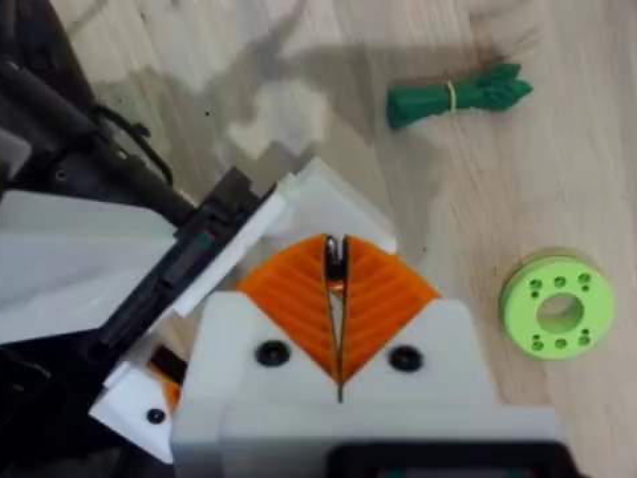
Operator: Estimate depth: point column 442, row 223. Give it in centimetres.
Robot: about 39.6cm
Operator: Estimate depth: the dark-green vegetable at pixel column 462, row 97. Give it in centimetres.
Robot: about 34.4cm
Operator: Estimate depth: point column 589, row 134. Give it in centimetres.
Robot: about 37.0cm
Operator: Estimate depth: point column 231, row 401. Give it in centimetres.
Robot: about 10.9cm
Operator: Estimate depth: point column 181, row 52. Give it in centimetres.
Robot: about 36.3cm
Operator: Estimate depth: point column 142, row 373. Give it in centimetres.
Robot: about 24.3cm
